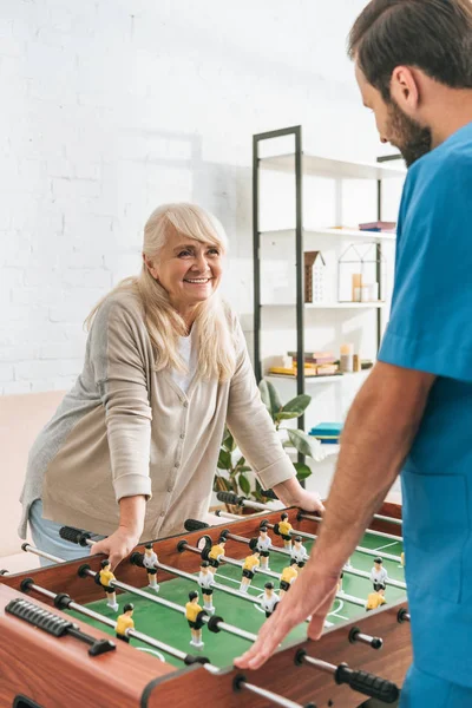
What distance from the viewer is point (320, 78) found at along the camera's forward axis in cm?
520

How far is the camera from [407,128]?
3.86ft

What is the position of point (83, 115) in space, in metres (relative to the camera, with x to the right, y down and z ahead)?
(-0.73, -1.14, 3.95)

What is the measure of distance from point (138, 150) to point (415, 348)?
3.43m

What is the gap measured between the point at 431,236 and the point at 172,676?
2.15 ft

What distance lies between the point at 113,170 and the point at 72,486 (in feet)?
7.53

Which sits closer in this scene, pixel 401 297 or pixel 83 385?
pixel 401 297

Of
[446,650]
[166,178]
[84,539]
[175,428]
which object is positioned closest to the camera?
[446,650]

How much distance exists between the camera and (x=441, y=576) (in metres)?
1.04

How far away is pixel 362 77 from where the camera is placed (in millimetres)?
1221

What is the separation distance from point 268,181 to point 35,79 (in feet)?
5.22

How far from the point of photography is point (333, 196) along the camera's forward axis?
17.6ft

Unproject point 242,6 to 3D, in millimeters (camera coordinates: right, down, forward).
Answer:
(37, -1974, 4707)

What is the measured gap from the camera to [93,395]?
2.16m

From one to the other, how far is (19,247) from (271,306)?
161 cm

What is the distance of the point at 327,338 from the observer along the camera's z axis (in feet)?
17.4

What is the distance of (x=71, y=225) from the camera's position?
391 cm

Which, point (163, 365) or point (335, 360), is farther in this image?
point (335, 360)

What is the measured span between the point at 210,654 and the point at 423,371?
67 centimetres

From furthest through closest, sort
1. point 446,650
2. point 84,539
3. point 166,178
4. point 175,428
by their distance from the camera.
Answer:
point 166,178, point 175,428, point 84,539, point 446,650

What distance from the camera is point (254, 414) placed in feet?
7.65

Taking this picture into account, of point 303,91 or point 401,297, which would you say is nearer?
point 401,297

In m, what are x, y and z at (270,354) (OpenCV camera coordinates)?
(0.21, 0.00, 4.93)
